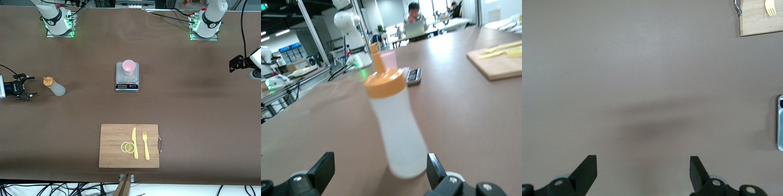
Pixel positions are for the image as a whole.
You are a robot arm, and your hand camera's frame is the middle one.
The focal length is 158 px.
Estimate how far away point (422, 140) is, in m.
0.237
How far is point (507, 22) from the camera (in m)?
1.277
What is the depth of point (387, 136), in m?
0.219
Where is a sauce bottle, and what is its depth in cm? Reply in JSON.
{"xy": [393, 127], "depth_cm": 20.5}
